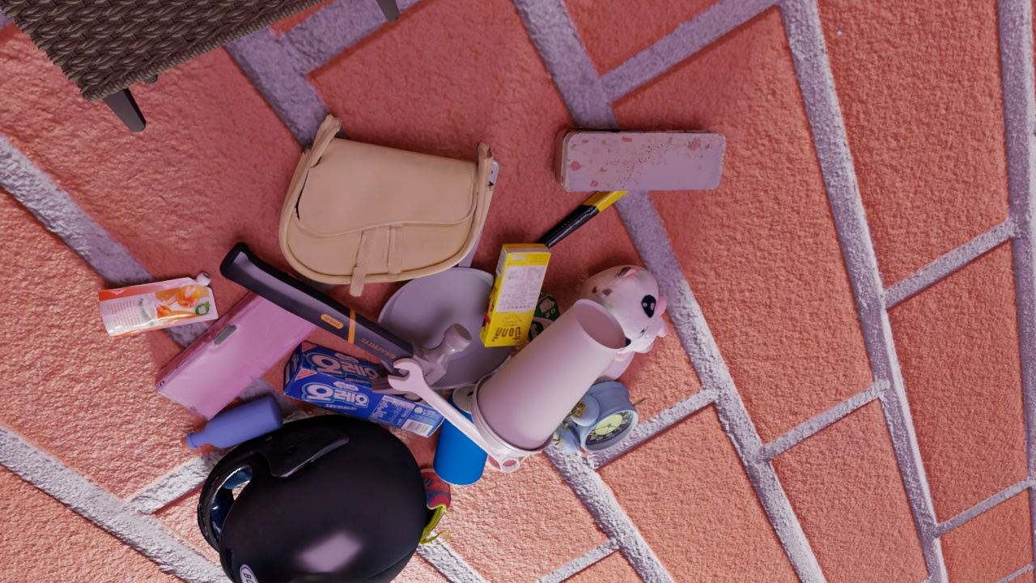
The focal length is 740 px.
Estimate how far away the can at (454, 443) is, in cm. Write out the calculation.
Edges: (473, 386), (452, 484)
Real size ≈ 15.1 cm
Size in the image = √((473 - 452)² + (484 - 386)²) = 100 px
Depth = focal length × real size / size in the image = 740 × 15.1 / 100 = 111.7 cm
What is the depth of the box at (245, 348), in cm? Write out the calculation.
Edges: (175, 401), (284, 309)
Real size ≈ 18.3 cm
Size in the image = √((284 - 175)² + (401 - 309)²) = 143 px
Depth = focal length × real size / size in the image = 740 × 18.3 / 143 = 94.7 cm
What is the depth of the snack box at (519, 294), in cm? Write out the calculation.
Edges: (527, 243), (501, 347)
Real size ≈ 14.0 cm
Size in the image = √((527 - 501)² + (347 - 243)²) = 107 px
Depth = focal length × real size / size in the image = 740 × 14.0 / 107 = 96.8 cm
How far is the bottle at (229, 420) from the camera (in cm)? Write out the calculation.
Edges: (186, 443), (280, 409)
Real size ≈ 13.6 cm
Size in the image = √((280 - 186)² + (443 - 409)²) = 100 px
Depth = focal length × real size / size in the image = 740 × 13.6 / 100 = 100.6 cm
